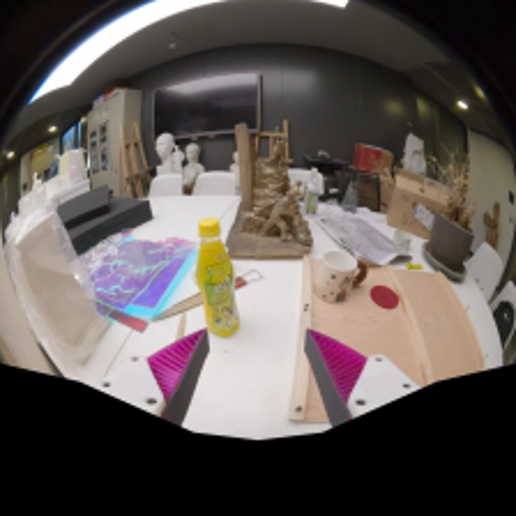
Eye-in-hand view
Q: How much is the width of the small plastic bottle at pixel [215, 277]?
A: 2.3 inches.
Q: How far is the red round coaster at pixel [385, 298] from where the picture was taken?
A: 17.4 inches.
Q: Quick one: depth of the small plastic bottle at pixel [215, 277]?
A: 11.5 inches.
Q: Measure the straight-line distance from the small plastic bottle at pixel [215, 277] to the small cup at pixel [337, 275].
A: 10.1 inches.
